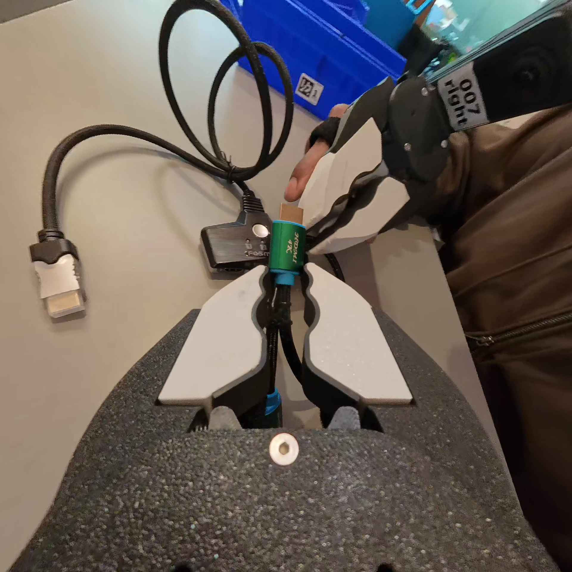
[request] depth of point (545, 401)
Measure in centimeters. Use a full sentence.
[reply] The distance between the lens and point (545, 401) is 22.3 cm.
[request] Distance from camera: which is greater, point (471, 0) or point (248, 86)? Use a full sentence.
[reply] Checking point (471, 0) against point (248, 86), the farther from the camera turns out to be point (471, 0).
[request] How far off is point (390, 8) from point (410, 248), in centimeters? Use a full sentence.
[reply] distance from point (410, 248) to point (390, 8) is roughly 76.6 cm
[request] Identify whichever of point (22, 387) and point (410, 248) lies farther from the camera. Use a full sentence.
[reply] Comparing point (22, 387) with point (410, 248), the object at greater depth is point (410, 248).
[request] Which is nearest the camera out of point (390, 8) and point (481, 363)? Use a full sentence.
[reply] Measured from the camera, the closer of point (390, 8) and point (481, 363) is point (481, 363).
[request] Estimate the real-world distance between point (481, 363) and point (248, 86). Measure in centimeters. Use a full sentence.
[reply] Point (248, 86) lies at a distance from point (481, 363) of about 51.1 cm.
